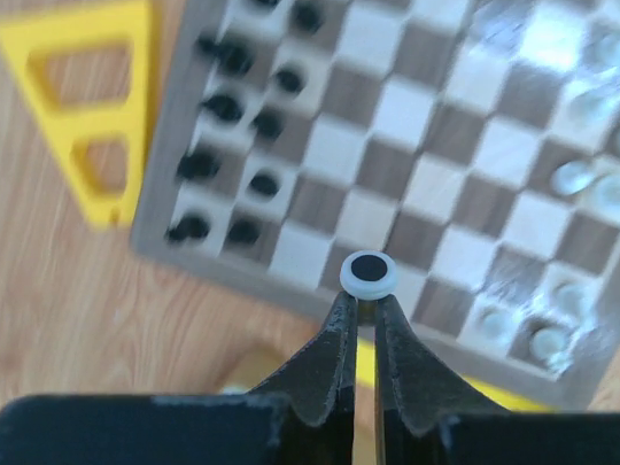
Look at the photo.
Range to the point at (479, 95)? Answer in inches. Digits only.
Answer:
9.8
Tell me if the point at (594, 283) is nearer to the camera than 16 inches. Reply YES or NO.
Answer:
YES.
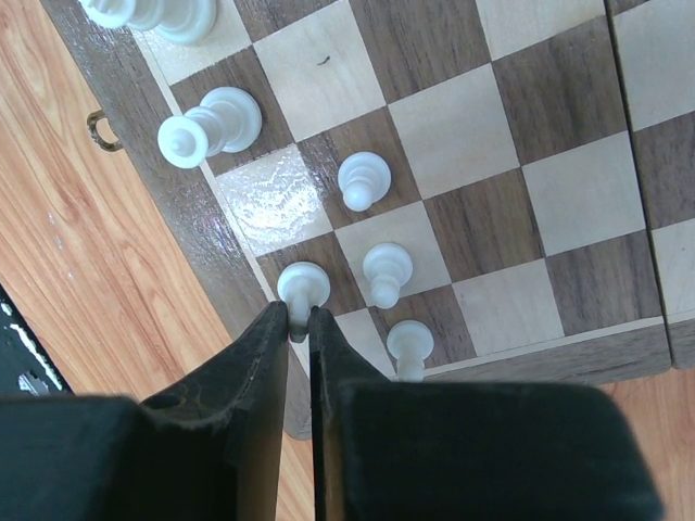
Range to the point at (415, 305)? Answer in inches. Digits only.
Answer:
6.4
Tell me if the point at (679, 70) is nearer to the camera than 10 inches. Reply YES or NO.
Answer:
YES.
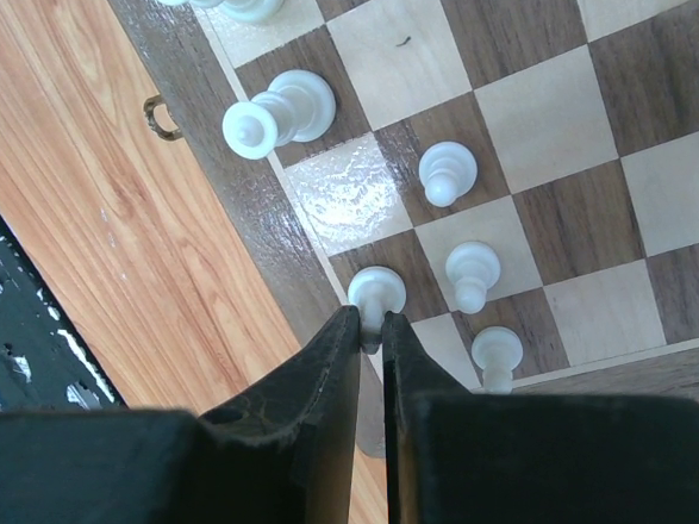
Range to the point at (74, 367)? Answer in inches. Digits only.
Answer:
9.9
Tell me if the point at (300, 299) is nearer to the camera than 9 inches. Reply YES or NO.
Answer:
YES.
